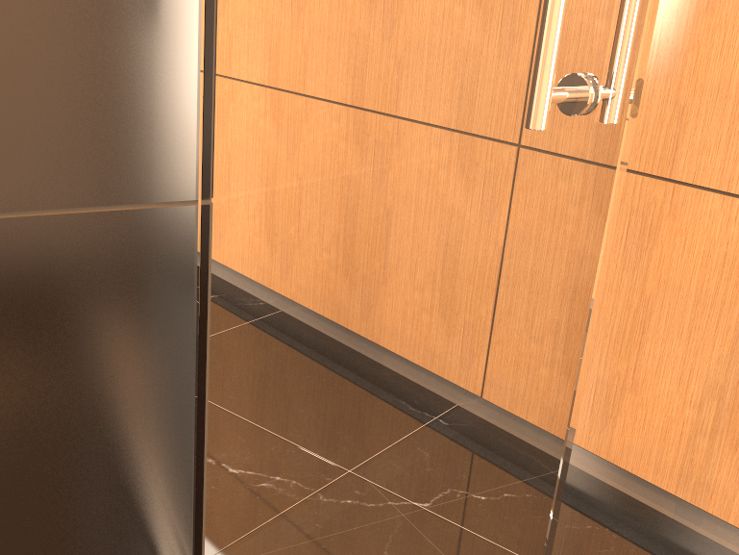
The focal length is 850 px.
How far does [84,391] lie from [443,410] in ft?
2.56

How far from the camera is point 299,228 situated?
1.40 metres

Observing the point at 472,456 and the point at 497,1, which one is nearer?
the point at 497,1

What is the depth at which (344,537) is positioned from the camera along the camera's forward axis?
1450 mm

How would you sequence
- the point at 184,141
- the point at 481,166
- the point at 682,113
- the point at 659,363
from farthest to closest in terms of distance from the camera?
the point at 659,363, the point at 682,113, the point at 184,141, the point at 481,166

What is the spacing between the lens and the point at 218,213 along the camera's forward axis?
158cm

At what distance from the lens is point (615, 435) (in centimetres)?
246

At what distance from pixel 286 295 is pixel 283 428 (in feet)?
0.83

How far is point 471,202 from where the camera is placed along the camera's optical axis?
1.12 m

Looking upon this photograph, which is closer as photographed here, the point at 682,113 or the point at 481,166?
the point at 481,166

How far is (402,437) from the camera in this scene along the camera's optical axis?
1297 millimetres

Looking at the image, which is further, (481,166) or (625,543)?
(625,543)

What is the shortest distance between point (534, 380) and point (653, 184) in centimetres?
133

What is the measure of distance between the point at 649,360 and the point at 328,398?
48.8 inches

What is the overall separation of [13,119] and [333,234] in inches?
22.8

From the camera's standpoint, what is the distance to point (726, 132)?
82.6 inches

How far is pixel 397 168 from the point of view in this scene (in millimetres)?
1214

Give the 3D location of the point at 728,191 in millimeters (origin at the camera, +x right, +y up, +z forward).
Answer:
(870, 207, 2116)

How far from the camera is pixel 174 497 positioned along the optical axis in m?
1.83

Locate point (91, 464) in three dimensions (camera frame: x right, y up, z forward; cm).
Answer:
(-56, -38, 169)

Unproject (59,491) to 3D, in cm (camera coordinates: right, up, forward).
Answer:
(-62, -43, 167)

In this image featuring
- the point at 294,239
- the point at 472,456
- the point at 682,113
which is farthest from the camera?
the point at 682,113

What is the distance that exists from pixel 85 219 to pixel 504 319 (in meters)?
0.82
